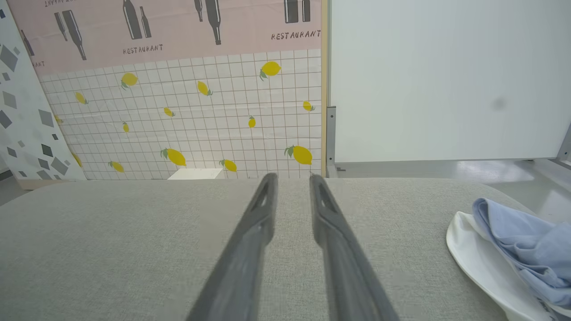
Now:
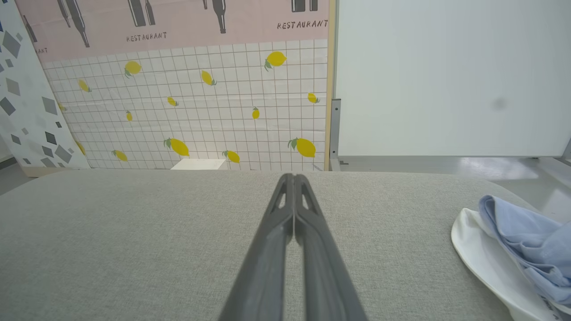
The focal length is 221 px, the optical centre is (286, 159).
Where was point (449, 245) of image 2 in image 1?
[445, 249]
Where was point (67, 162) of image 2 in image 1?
[63, 174]
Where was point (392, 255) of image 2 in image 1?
[387, 260]
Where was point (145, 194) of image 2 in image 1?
[140, 204]
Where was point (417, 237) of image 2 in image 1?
[413, 242]
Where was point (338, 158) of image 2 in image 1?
[335, 164]
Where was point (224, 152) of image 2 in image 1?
[221, 161]
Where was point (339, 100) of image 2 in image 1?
[334, 107]
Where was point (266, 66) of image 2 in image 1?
[262, 75]
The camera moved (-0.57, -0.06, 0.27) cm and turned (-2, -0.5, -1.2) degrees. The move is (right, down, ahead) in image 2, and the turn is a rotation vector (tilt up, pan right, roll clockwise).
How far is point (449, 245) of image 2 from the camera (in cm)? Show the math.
Match in image 1: (445, 249)
Lens distortion: small
Without the rotation = (445, 249) rotated by (2, 0.5, 1.2) degrees = (444, 244)
Parallax in x = 444 - 449 = -5 px, too small to triangulate
Depth by eye ≈ 26.4 cm
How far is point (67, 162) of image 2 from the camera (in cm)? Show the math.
Match in image 1: (63, 174)
Lens distortion: too large to triangulate
Depth by eye ≈ 117.2 cm
